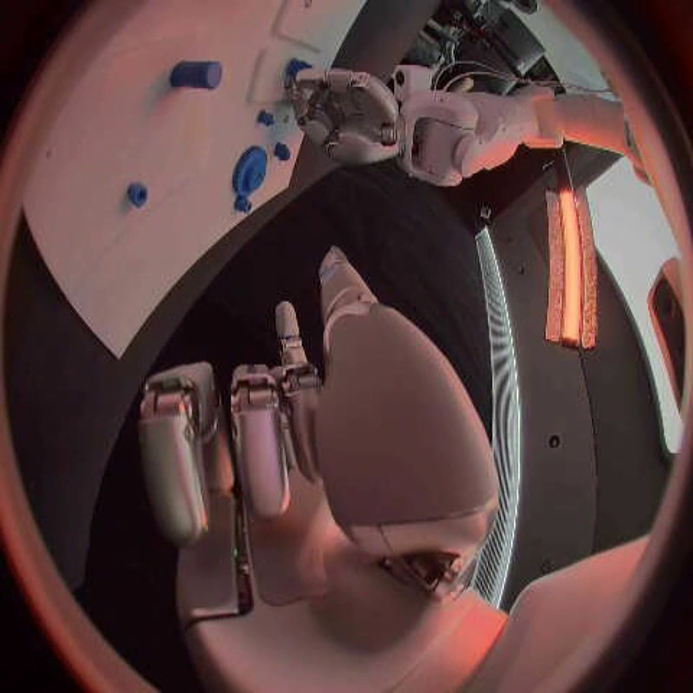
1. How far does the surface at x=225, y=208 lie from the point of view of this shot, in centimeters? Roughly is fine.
21 centimeters.
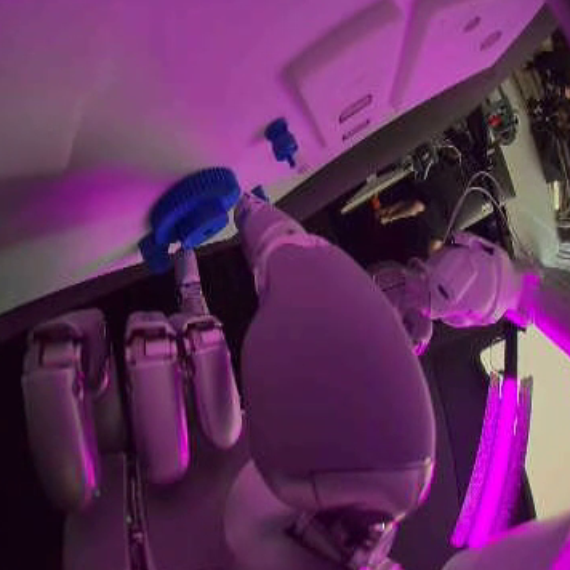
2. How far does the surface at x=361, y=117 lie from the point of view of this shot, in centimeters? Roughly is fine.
13 centimeters.
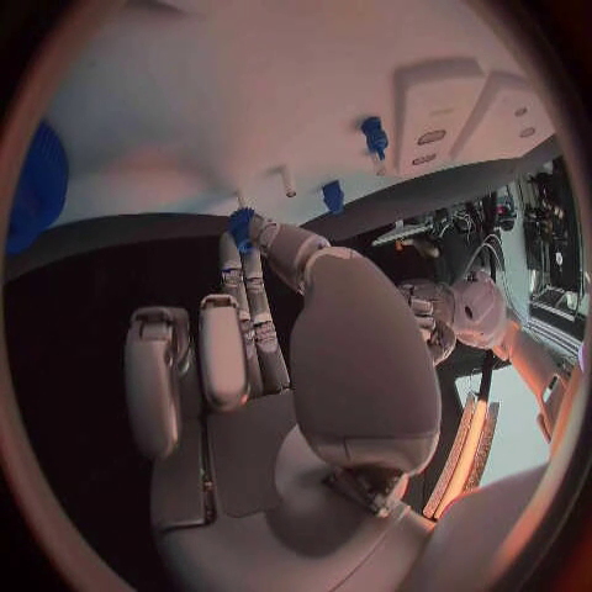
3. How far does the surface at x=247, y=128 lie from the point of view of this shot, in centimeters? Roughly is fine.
7 centimeters.
